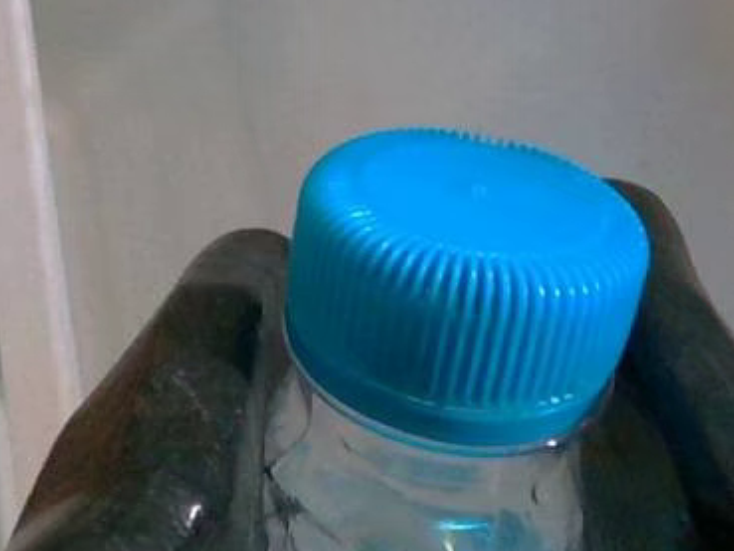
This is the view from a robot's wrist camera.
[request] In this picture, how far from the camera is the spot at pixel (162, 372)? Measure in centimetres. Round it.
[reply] 6
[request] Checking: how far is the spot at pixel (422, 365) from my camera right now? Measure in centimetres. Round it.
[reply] 6
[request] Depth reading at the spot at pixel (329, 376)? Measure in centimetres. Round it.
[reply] 7
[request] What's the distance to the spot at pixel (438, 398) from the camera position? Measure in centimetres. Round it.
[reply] 6
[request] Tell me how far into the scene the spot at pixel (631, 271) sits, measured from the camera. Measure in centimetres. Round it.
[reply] 6
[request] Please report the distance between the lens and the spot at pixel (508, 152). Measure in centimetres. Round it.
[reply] 8
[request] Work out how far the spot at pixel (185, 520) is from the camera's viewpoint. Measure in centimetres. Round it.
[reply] 6
